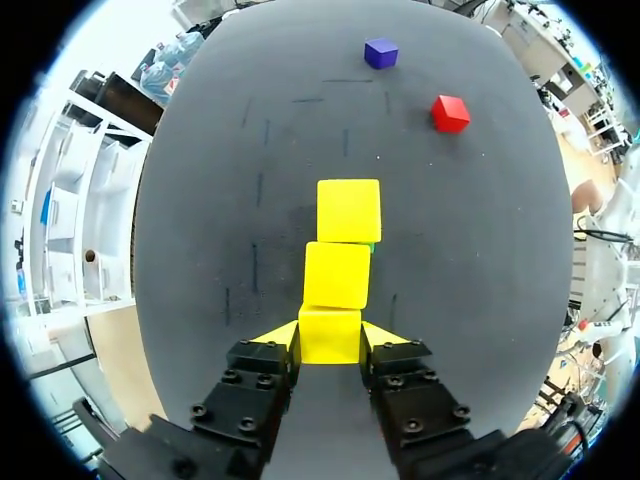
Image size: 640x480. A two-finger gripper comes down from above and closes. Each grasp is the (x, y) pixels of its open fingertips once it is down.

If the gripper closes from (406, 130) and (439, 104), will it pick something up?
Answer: No

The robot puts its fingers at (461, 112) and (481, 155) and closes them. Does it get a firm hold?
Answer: No

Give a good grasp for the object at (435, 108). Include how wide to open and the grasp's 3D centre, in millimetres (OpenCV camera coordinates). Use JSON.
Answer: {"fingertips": [[417, 106], [470, 122]], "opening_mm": 69, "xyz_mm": [129, -145, 175]}

